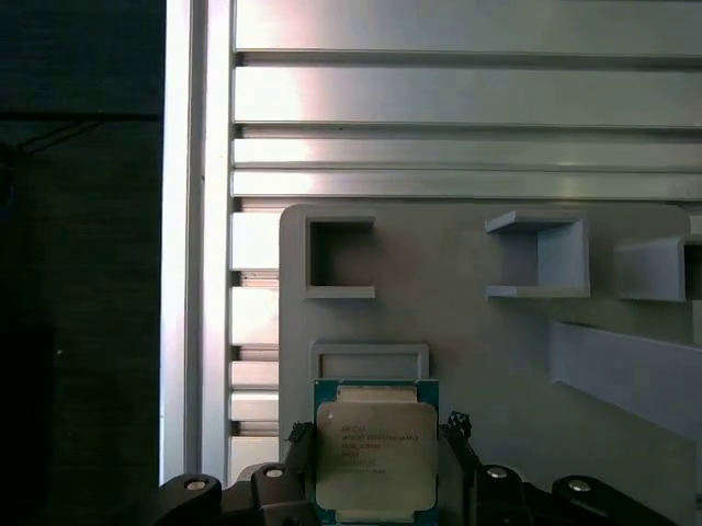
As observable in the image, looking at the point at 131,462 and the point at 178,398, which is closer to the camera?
the point at 178,398

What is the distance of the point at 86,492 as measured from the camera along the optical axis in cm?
105.0

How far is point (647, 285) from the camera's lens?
0.206 metres

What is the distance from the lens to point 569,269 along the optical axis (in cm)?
19.6

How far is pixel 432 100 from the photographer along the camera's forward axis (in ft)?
0.772

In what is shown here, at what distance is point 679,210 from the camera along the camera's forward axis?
9.13 inches

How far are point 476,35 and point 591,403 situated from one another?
0.207m

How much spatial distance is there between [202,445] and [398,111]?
20.9cm

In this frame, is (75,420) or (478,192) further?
(75,420)

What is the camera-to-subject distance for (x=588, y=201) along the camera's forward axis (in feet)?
0.771

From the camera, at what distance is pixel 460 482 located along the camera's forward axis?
0.390 ft

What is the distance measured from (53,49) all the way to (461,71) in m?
1.270

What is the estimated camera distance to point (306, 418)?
22.3 cm

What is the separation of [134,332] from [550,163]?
1.063 meters

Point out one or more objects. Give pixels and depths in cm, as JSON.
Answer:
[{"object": "cpu", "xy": [375, 454], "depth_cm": 15.4}]

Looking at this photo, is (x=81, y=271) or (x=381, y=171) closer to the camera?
(x=381, y=171)

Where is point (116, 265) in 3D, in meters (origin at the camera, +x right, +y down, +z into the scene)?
(-0.575, -0.008, 1.066)

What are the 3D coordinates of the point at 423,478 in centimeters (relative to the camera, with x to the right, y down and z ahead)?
(2.6, 7.5, 15.4)
